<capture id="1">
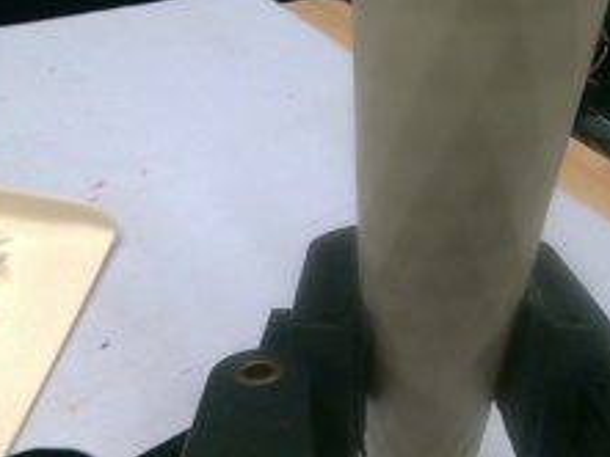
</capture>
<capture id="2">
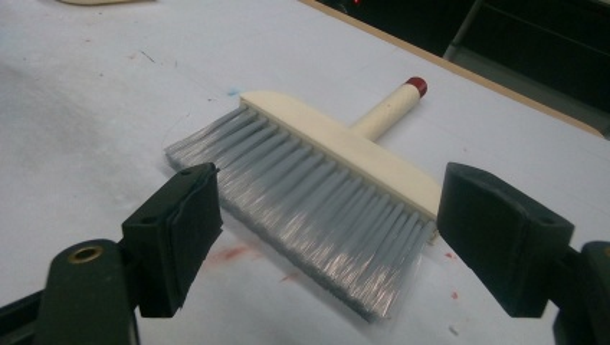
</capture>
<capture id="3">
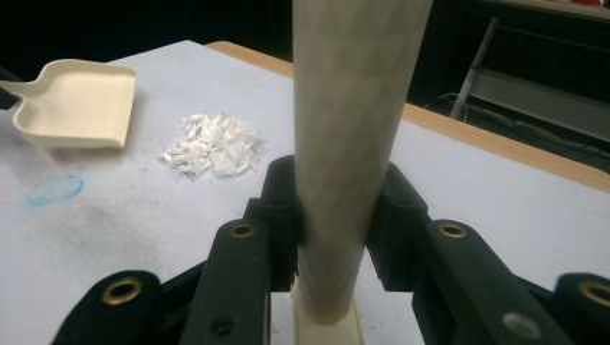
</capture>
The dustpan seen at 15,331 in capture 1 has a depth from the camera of 25.5 centimeters.
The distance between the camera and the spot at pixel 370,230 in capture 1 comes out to 7.6 centimeters.
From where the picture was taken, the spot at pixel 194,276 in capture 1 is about 28.5 centimeters away.
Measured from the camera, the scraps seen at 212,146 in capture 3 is 39.5 centimeters away.
